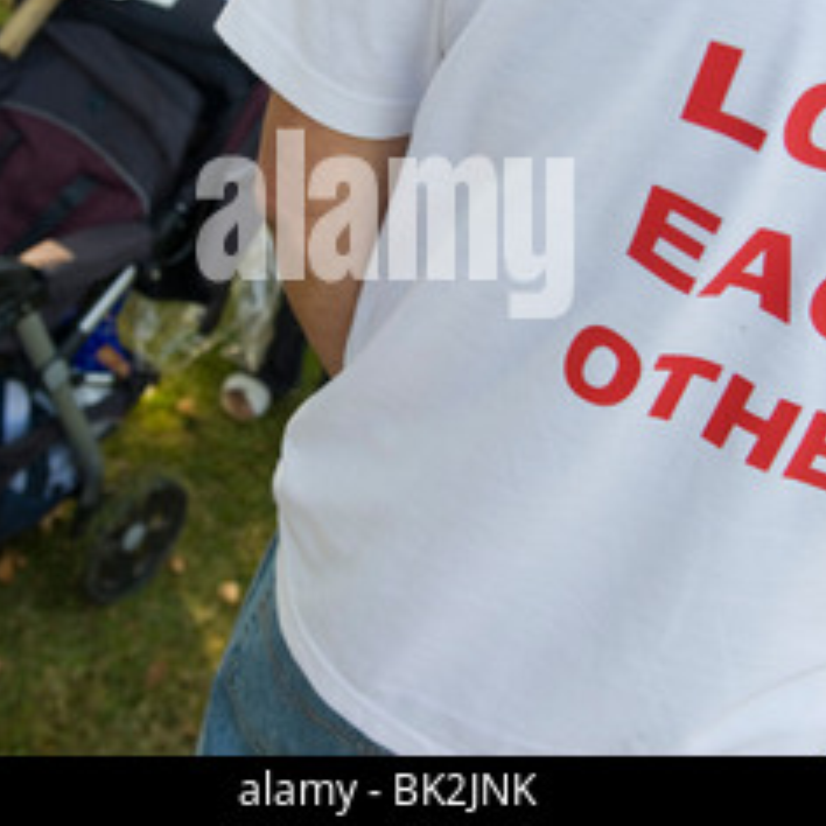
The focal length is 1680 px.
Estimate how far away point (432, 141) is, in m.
1.108
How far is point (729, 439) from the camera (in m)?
1.081
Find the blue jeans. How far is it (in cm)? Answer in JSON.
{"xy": [271, 694], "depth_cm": 126.1}
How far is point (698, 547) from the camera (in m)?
1.096
